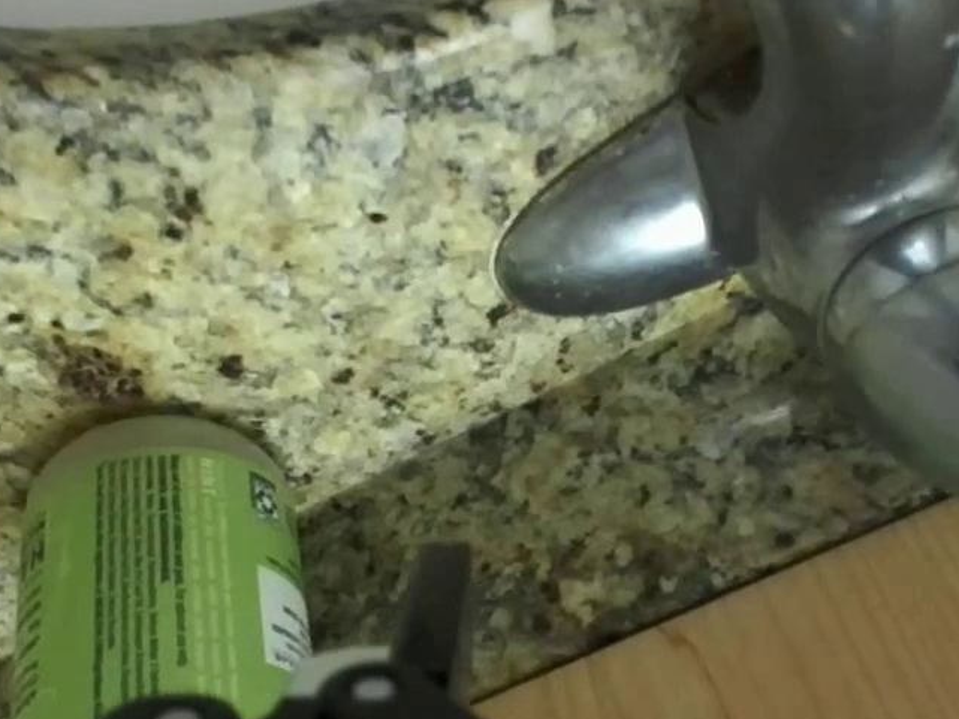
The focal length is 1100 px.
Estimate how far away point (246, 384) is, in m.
0.274
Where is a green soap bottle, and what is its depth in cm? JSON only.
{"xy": [144, 576], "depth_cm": 23.7}
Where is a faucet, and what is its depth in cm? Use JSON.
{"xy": [877, 171], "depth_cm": 18.7}
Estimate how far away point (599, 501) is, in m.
0.279
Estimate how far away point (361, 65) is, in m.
0.216
